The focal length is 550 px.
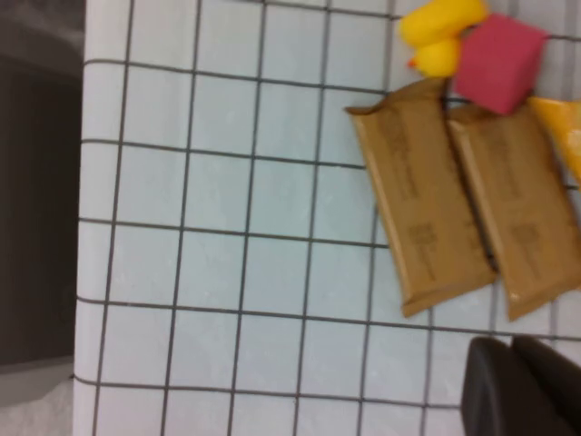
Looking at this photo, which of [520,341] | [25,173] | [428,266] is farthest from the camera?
[25,173]

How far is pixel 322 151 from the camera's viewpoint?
342 mm

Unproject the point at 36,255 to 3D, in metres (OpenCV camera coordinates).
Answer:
(-0.227, 0.023, 0.500)

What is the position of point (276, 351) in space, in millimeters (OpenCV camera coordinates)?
(-8, 74, 340)

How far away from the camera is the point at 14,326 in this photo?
0.497 meters

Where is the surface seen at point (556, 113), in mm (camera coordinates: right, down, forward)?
(156, -68, 323)

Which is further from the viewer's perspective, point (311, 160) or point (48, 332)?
point (48, 332)

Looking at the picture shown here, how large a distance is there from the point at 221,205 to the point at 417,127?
12.7 cm

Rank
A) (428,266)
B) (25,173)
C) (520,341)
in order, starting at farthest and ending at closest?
(25,173), (428,266), (520,341)

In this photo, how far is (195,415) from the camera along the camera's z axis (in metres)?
0.336

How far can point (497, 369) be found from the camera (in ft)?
0.325

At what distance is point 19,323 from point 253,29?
0.341 m

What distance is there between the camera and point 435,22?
1.018ft

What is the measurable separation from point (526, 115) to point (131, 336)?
0.274 meters

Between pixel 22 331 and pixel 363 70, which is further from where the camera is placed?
pixel 22 331

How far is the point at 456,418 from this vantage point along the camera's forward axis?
346mm

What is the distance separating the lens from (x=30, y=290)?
500 millimetres

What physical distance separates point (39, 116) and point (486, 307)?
41.7 centimetres

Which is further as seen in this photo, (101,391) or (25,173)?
(25,173)

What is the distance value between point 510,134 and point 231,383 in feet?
0.743

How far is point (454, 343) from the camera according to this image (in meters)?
0.346

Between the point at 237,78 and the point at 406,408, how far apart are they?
0.229 meters

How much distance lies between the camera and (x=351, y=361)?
0.342m
